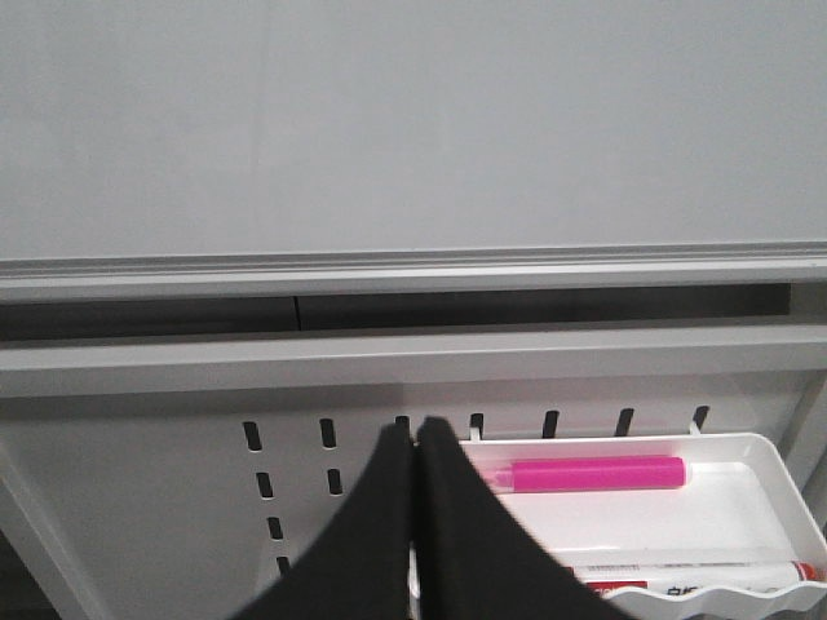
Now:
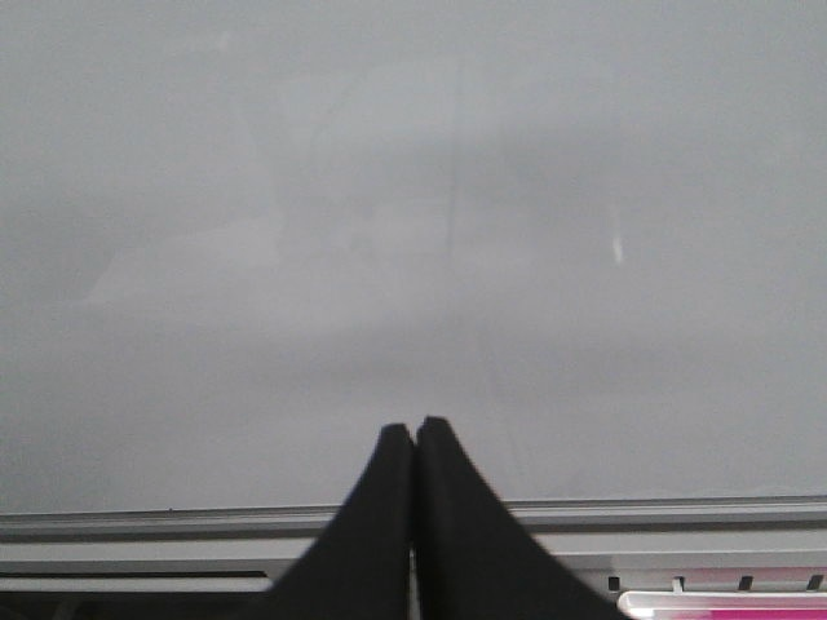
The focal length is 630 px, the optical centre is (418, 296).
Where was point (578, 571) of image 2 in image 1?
[362, 408]
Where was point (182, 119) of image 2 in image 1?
out of view
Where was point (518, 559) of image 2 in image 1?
on the gripper
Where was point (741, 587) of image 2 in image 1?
[545, 432]
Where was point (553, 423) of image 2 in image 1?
[328, 103]
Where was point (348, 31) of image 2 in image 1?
out of view
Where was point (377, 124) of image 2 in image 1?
out of view
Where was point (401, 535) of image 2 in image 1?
on the gripper
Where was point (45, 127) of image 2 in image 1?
out of view
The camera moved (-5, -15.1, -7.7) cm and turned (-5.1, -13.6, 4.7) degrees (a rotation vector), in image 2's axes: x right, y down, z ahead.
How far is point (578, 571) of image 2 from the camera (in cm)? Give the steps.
Match in image 1: (362, 408)
Lens distortion: small
Corrected for the turn = (362, 408) rotated by (5.1, 13.6, -4.7) degrees = (519, 349)
Disparity in y = 349 − 571 = -222 px
Pixels from centre = 349 − 296 = 53 px
Depth = (focal length × move down − pixels from centre × move ahead) / disparity = (630 × (-15.1) − 53 × (-7.7)) / (-222) = (-9513 − (-408.1)) / (-222) = -9104.9 / (-222) = 41.0 cm
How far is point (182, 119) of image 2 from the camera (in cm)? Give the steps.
Match in image 1: out of view, so can't triangulate
Depth by eye ≈ 22.2 cm
